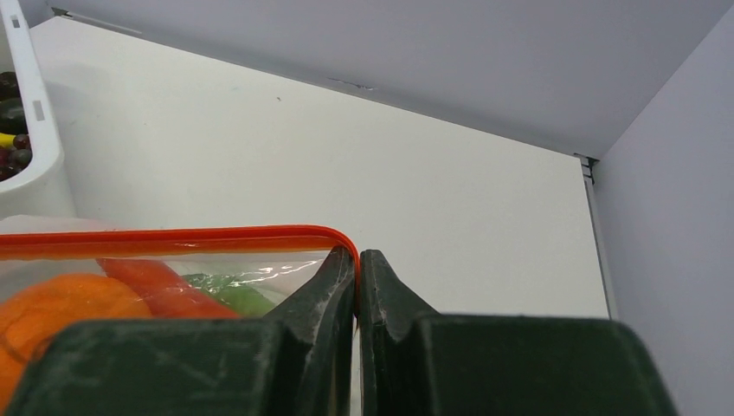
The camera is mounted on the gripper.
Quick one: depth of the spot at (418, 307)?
Approximately 8.7 centimetres.

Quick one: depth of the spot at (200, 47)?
Approximately 77.5 centimetres.

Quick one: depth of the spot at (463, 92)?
Approximately 70.9 centimetres.

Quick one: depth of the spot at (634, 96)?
Approximately 62.5 centimetres.

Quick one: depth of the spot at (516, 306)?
Approximately 48.3 centimetres.

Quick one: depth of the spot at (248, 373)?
Approximately 3.5 centimetres.

